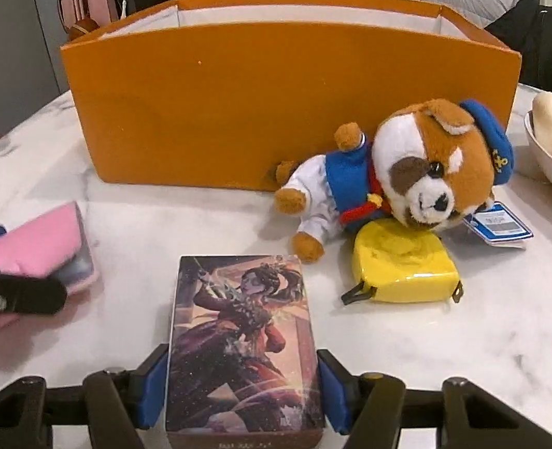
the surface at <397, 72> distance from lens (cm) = 19.9
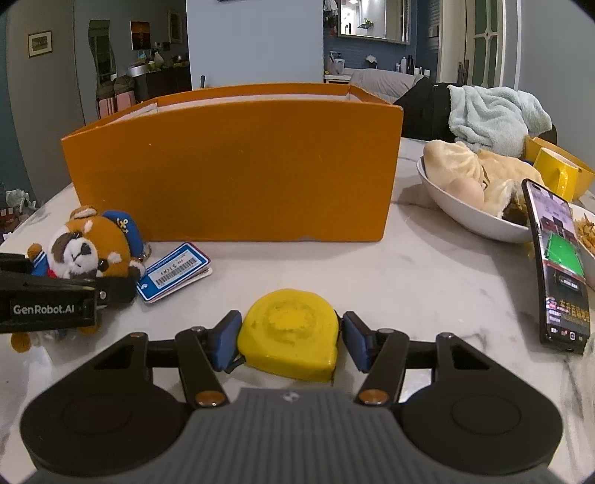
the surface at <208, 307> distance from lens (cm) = 18.3
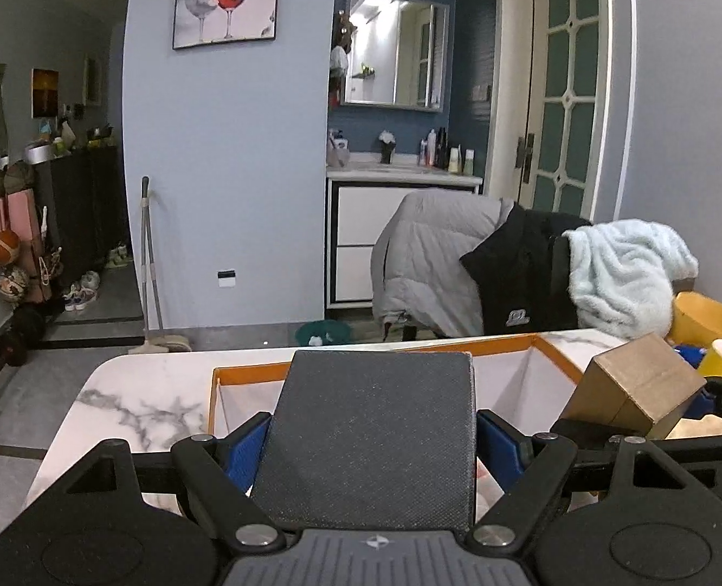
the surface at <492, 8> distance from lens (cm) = 162.7
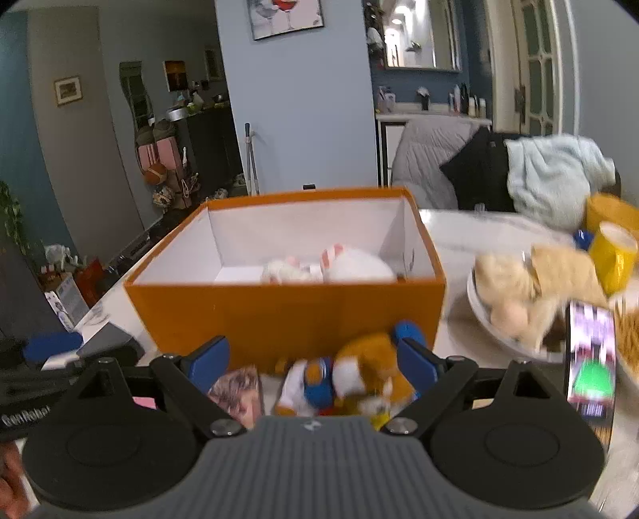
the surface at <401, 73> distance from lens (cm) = 185.3
